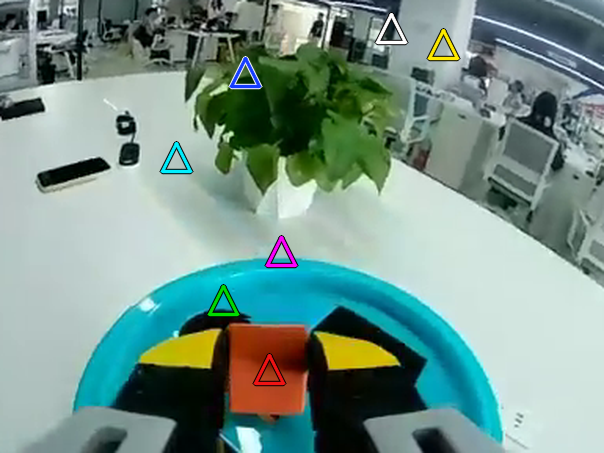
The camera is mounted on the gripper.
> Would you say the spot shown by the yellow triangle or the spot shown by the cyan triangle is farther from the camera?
The spot shown by the yellow triangle
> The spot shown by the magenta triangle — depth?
20.9 in
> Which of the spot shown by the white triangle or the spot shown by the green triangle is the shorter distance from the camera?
The spot shown by the green triangle
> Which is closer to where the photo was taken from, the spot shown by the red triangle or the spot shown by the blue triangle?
The spot shown by the red triangle
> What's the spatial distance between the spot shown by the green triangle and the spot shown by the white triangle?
237.4 in
